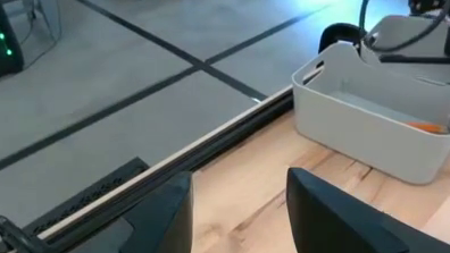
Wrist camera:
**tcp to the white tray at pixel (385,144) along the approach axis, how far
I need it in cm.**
27.7 cm forward.

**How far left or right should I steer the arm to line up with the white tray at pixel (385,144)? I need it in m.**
Should be 0.190 m right.

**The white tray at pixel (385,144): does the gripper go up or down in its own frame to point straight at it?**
Move down.

